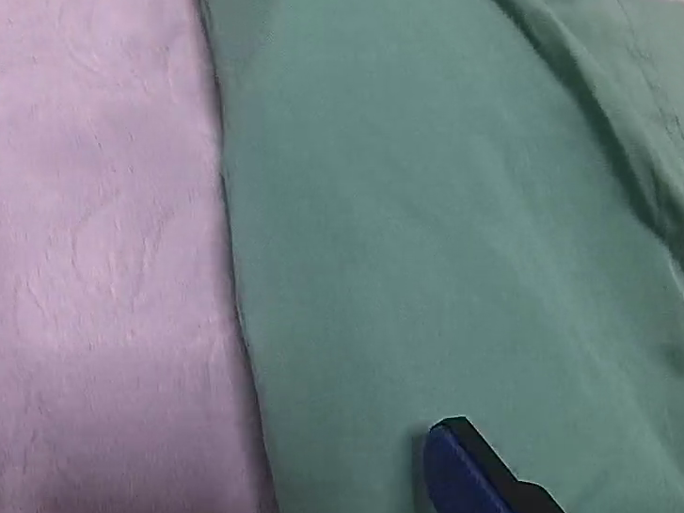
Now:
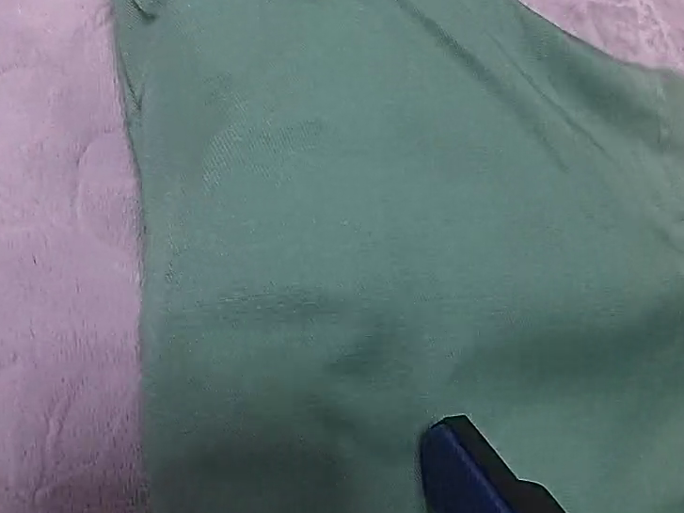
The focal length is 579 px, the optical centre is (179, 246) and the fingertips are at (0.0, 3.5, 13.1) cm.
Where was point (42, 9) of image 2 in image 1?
out of view
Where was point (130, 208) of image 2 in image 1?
[209, 82]
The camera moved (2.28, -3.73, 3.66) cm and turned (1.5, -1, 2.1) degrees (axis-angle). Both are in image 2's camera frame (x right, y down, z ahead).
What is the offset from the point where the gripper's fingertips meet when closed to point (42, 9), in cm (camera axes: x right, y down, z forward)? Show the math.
In image 1: out of view, so can't triangulate
Depth by eye: about 15.7 cm
Right of the camera: about -4.0 cm
Down from the camera: about -6.9 cm
Offset = (right, down, depth) - fingertips = (-4.0, -6.9, 15.7) - (0.0, 3.5, 13.1) = (-4.0, -10.4, 2.6) cm
Between the fingers? no
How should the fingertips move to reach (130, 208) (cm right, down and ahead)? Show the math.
In image 1: (209, 82)
Lens distortion: small
Corrected for the turn = (209, 82) rotated by (-1.5, 1, -2.1) degrees = (213, 97)
Shift in y = 97 - 208 = -111 px
Pixels from centre = 97 - 246 = -149 px
Depth = (focal length * move down - pixels from centre * move ahead) / shift = (579 * (-3.73) - (-149) * 3.66) / (-111) = (-2159.67 - (-545.34)) / (-111) = -1614.33 / (-111) = 14.5 cm
Right of the camera = (x - centre x) * depth / focal length = (130 - 179) * 14.5 / 579 = -1.2 cm
Down from the camera = (y - centre y) * depth / focal length = (208 - 246) * 14.5 / 579 = -1.0 cm
Offset = (right, down, depth) - fingertips = (-1.2, -1.0, 14.5) - (0.0, 3.5, 13.1) = (-1.2, -4.5, 1.4) cm
Between the fingers? no
